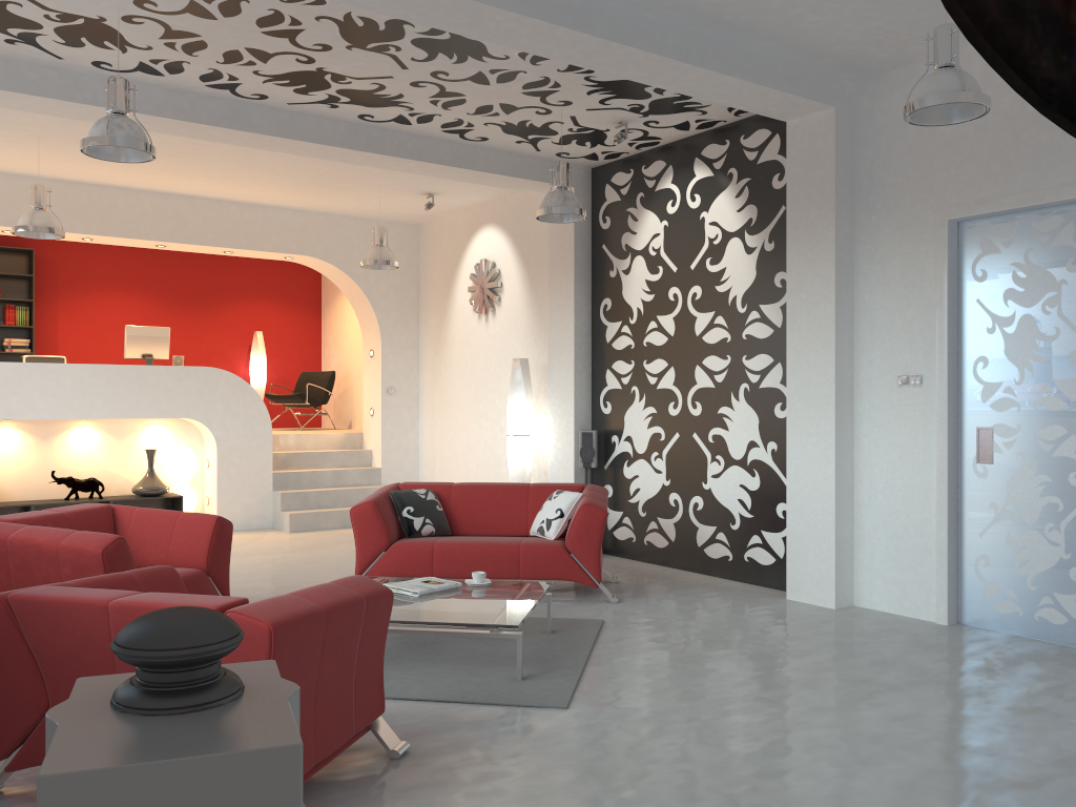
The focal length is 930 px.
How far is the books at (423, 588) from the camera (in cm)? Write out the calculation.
Endpoints: (392, 591), (459, 581)
Physical size: about 38.7 cm
Size in the image = sqrt((459 - 392)^2 + (591 - 581)^2) = 68 px
Depth = focal length * physical size / size in the image = 930 * 38.7 / 68 = 529.3 cm
